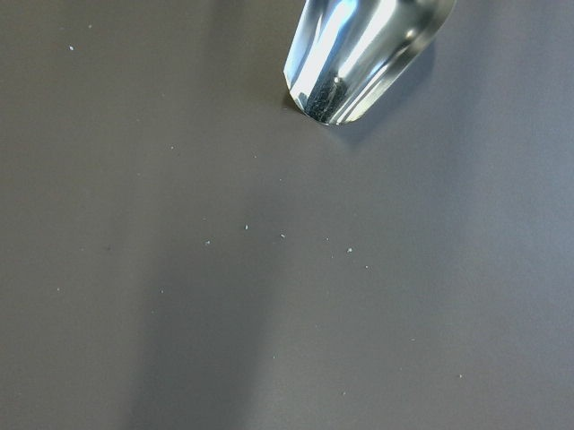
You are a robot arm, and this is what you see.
Query: What's the as-the-crow-flies distance from the surface at (389, 80) to the surface at (504, 292)? (Unit: centimeters) Just the number.
Result: 17.7
Query: Depth estimate for the surface at (342, 196), please. (Unit: centimeters) Just the number.
Result: 31.7
Query: Checking: how far is the surface at (38, 347) from my camera right now? (Unit: centimeters) Just the number.
Result: 32.1
Query: Guess how far the surface at (35, 329) is from the lens. (Unit: centimeters) Just the number.
Result: 32.2
Query: How far is the surface at (504, 292) from where the picture was taken? (Unit: centimeters) Just the number.
Result: 30.6
Query: Estimate depth: the surface at (389, 80). (Unit: centimeters) Just the number.
Result: 30.0
